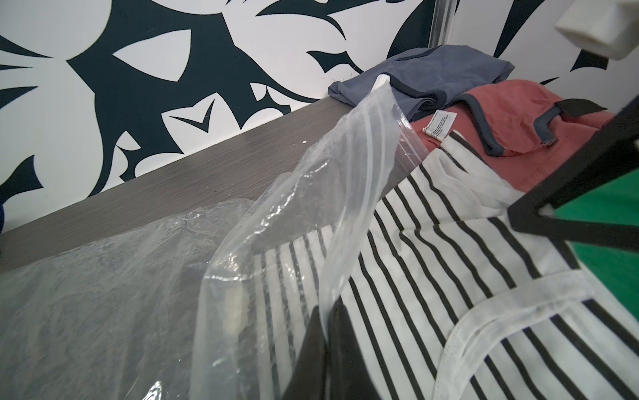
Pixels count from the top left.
**Which one is deeper in the image, pixel (x=515, y=214) or pixel (x=265, y=142)?
1) pixel (x=515, y=214)
2) pixel (x=265, y=142)**
2) pixel (x=265, y=142)

**Which one is deeper in the image, pixel (x=464, y=169) or pixel (x=531, y=162)?
1) pixel (x=464, y=169)
2) pixel (x=531, y=162)**
2) pixel (x=531, y=162)

**Which one is deeper in the image, pixel (x=467, y=131) or pixel (x=428, y=25)?
1) pixel (x=428, y=25)
2) pixel (x=467, y=131)**
1) pixel (x=428, y=25)

**depth from camera for pixel (x=474, y=85)
1) 15.6 inches
2) 32.8 inches**
1) 15.6 inches

**distance from pixel (x=531, y=162) to pixel (x=515, y=214)?
1) 9.3 inches
2) 5.5 inches**
1) 9.3 inches

